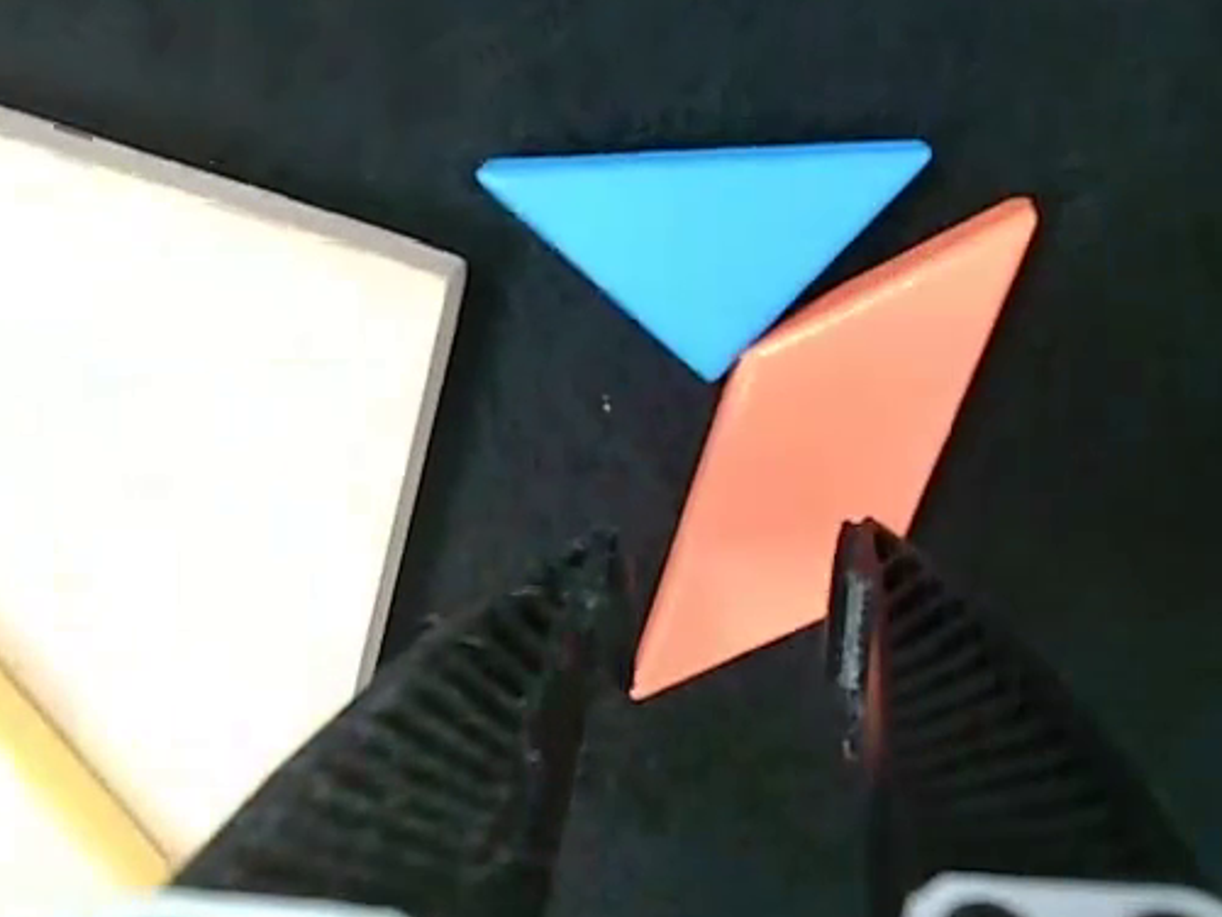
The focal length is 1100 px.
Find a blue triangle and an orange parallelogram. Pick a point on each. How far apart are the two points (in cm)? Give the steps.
Blue triangle: at (706, 230), depth: about 12.0 cm
Orange parallelogram: at (825, 440), depth: about 13.1 cm
Gap in the image plane: about 2.7 cm
Depth gap = 13.1 - 12.0 = 1.1 cm
Total distance = sqrt(gap in the image plane^2 + depth gap^2) = sqrt(2.7^2 + 1.1^2) = 2.9 cm
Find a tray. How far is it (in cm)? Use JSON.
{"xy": [179, 440], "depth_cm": 13.8}
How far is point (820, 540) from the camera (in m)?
0.136
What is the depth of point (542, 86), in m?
0.121
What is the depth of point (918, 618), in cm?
11.0
